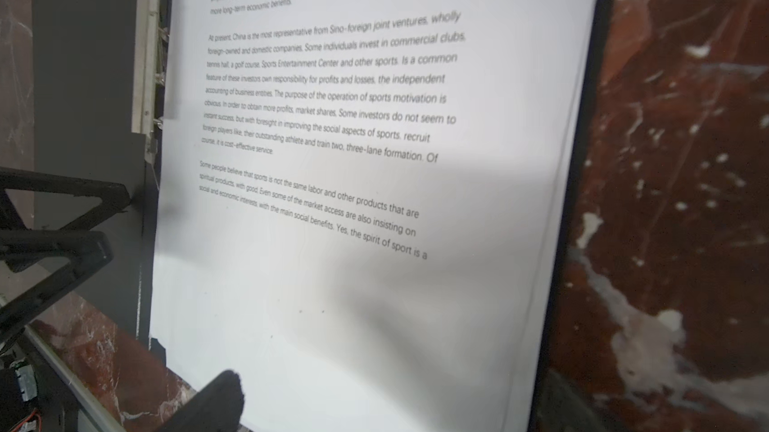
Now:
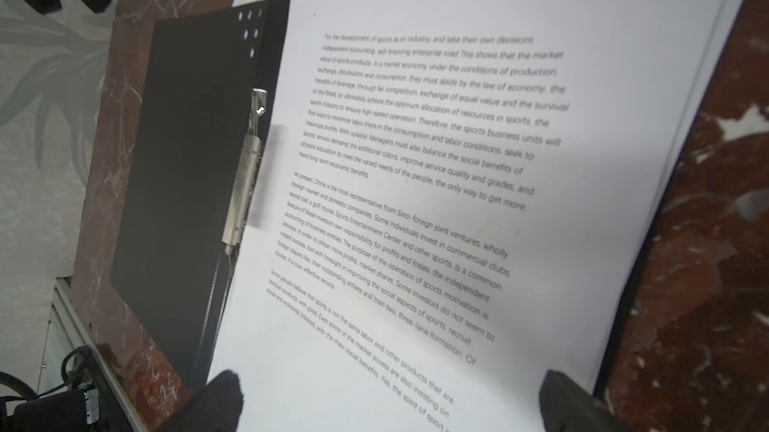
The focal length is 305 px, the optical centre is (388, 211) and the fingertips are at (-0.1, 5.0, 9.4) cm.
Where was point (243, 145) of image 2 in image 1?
[136, 8]
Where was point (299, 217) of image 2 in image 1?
[222, 87]
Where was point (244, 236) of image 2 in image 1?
[164, 133]
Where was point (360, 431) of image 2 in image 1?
[316, 300]
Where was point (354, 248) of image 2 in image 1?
[288, 94]
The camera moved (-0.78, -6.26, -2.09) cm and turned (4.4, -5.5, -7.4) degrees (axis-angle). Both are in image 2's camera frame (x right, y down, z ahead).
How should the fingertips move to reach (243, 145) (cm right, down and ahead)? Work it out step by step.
In image 1: (136, 8)
Lens distortion: small
With the camera's turn undone = (136, 8) rotated by (-4.4, 5.5, 7.4) degrees = (215, 27)
Disparity in y = 27 - 145 = -118 px
Pixels from centre = 27 - 211 = -184 px
Depth = (focal length * move down - pixels from centre * move ahead) / disparity = (305 * (-6.26) - (-184) * (-2.09)) / (-118) = (-1909.3 - 384.56) / (-118) = -2293.86 / (-118) = 19.4 cm
Right of the camera: about -9.2 cm
Down from the camera: about -4.0 cm
From the fingertips = (right, down, depth) - fingertips = (-9.2, -4.0, 19.4) - (-0.1, 5.0, 9.4) = (-9.1, -9.0, 10.0) cm
Between the fingers? no
